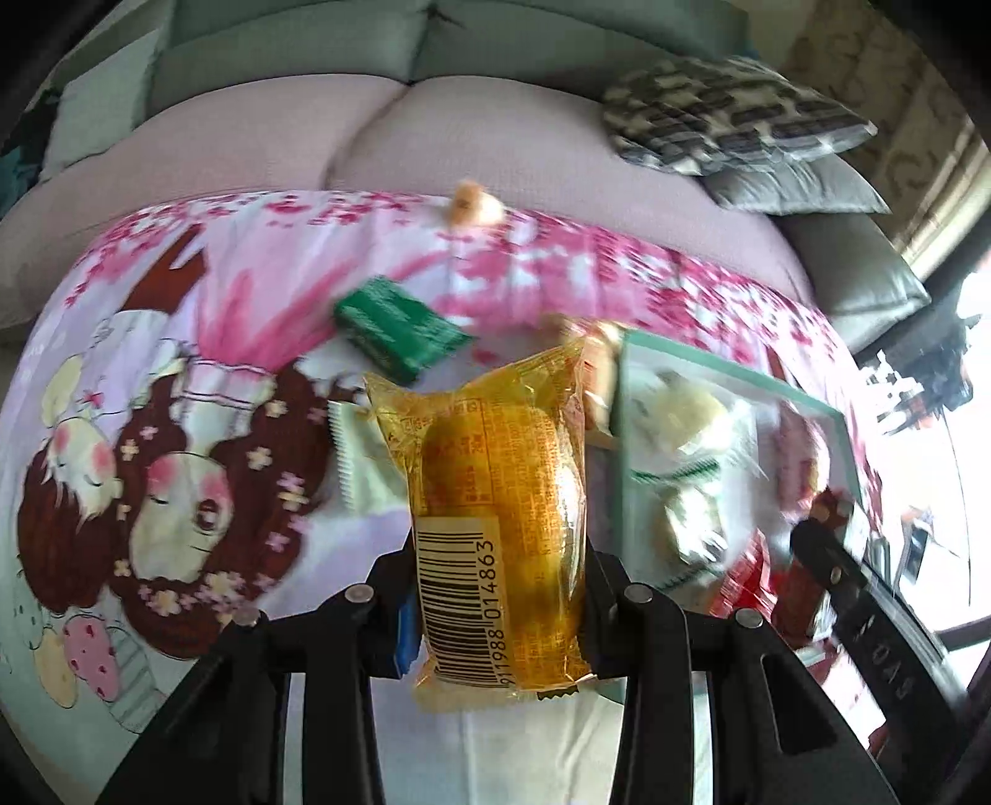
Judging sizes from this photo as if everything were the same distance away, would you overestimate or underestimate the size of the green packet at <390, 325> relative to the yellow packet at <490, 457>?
underestimate
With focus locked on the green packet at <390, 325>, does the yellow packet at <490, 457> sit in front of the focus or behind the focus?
in front of the focus
